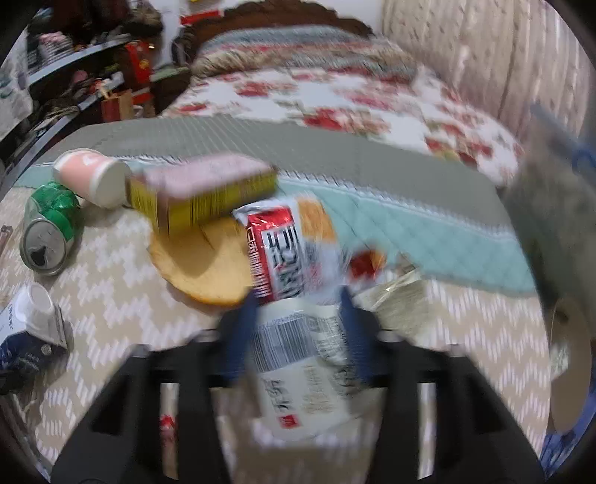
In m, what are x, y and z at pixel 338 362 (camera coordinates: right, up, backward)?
(0.019, -0.057, -0.094)

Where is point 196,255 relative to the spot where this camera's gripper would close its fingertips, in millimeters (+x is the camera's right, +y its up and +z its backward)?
(-71, 25, -19)

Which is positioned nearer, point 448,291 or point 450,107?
point 448,291

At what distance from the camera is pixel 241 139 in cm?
28.5

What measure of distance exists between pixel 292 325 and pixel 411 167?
268mm

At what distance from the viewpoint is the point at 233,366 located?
6.6 cm

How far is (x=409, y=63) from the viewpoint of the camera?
0.902 m

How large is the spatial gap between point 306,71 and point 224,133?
0.971 metres

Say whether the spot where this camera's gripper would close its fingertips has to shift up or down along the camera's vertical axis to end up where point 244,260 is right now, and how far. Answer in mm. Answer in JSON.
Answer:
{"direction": "up", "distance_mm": 22}

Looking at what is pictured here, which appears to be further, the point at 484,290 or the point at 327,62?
the point at 327,62

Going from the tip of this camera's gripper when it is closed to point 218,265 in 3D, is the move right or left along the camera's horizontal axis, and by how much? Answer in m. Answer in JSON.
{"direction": "left", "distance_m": 0.054}

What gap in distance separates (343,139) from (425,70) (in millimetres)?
1343

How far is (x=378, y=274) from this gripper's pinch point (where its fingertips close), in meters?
0.068

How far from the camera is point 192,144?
0.273 meters

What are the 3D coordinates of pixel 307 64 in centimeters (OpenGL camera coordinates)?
(5.3, 94.4, -98.2)

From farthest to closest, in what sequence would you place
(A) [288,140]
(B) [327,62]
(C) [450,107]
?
(B) [327,62] → (C) [450,107] → (A) [288,140]

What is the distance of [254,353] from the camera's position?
9.6 centimetres

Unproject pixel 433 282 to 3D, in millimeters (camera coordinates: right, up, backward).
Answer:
(110, -35, -161)

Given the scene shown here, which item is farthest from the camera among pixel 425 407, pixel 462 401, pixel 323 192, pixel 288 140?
pixel 288 140

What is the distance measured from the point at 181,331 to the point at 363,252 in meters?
0.142

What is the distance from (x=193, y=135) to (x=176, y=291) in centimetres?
25.2

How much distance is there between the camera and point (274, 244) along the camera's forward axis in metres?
0.111

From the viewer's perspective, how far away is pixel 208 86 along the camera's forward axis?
767mm

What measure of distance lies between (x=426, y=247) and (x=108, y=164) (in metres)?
0.303

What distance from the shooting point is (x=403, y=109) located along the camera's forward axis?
25.75 inches

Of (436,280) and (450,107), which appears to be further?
(450,107)

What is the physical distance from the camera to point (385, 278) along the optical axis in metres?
0.161
